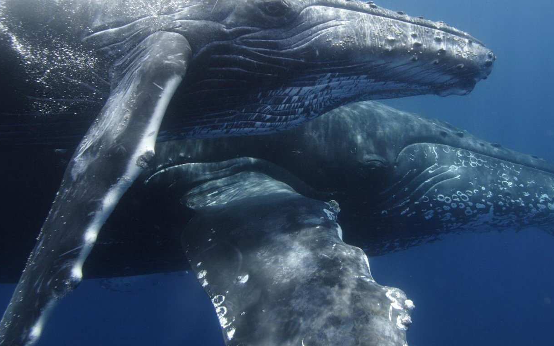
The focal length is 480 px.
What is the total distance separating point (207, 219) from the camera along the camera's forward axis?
4.96 m

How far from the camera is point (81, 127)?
5015mm

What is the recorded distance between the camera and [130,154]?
3322 millimetres

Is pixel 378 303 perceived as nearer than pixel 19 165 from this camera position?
Yes

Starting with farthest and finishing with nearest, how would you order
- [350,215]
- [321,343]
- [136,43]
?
[350,215]
[136,43]
[321,343]

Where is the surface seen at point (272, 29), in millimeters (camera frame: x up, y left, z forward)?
(1489, 42, 4867)

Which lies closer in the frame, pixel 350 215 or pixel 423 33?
pixel 423 33

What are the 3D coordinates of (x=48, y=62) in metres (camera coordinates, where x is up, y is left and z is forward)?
(1.09, 2.23, 4.75)

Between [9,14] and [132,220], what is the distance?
256cm

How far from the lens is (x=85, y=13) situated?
4976mm

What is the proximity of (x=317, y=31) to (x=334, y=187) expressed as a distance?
8.35 ft

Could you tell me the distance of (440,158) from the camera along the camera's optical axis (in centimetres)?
773

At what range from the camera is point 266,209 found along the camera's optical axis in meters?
4.79

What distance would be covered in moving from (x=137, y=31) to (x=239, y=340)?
313cm

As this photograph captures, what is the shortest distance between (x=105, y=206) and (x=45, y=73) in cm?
218

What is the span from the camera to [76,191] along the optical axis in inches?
134

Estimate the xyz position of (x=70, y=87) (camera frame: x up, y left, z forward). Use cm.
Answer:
(85, 203, 478)

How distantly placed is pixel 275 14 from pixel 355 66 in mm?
1013

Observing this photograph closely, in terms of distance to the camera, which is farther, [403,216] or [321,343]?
[403,216]

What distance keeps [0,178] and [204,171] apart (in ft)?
7.47

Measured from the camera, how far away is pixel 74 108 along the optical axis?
191 inches

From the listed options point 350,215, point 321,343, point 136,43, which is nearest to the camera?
point 321,343

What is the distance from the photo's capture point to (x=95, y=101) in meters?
4.84
